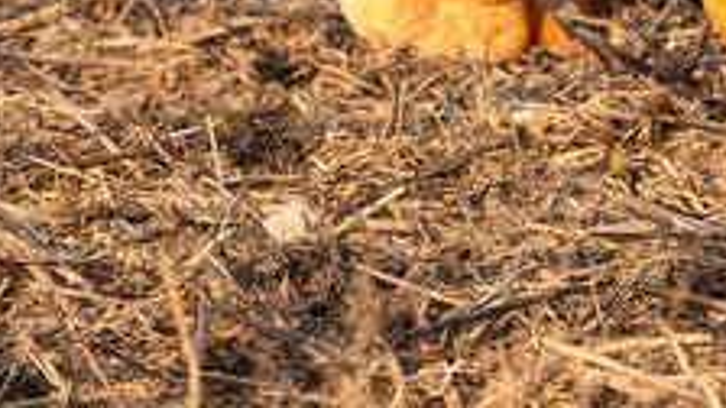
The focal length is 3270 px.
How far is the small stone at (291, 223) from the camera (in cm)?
763.7
